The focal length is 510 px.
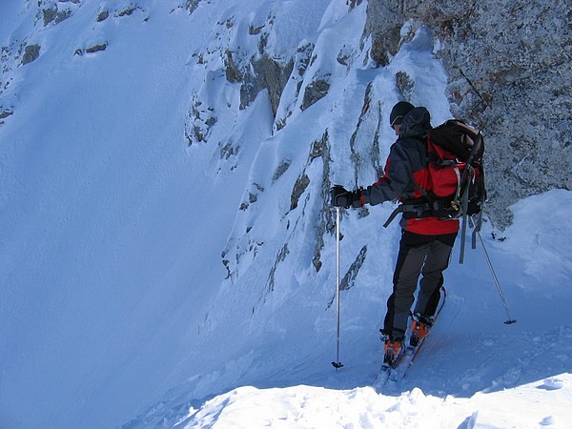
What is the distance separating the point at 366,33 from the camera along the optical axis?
41.6 ft

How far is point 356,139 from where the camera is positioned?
31.8ft

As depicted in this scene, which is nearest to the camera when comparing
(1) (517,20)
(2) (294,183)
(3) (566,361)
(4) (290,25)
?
(3) (566,361)

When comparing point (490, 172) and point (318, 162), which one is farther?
point (318, 162)

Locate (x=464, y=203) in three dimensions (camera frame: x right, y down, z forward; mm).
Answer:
(1615, -99, 4633)

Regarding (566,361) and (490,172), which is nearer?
(566,361)

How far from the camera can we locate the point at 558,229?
19.9ft

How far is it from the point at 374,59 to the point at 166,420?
8.46 meters

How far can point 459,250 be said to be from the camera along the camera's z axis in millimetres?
6746

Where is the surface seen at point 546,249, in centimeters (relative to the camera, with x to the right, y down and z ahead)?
(309, 41, 609)

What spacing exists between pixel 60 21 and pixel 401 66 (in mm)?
57300

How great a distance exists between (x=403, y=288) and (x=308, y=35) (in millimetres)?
18216

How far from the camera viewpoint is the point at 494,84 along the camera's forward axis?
685cm

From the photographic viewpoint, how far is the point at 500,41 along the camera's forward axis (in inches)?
264

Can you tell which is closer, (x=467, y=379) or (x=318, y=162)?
(x=467, y=379)

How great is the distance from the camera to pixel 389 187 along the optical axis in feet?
15.0

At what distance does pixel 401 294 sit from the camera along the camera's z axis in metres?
4.92

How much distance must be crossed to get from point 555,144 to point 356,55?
9012mm

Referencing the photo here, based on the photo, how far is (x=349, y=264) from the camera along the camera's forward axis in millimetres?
8336

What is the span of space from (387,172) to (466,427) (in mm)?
2182

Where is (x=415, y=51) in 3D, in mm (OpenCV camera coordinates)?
(2151, -2723, 8539)

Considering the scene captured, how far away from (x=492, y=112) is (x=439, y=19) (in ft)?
6.80

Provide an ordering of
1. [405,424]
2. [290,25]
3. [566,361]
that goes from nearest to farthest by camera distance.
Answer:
1. [405,424]
2. [566,361]
3. [290,25]
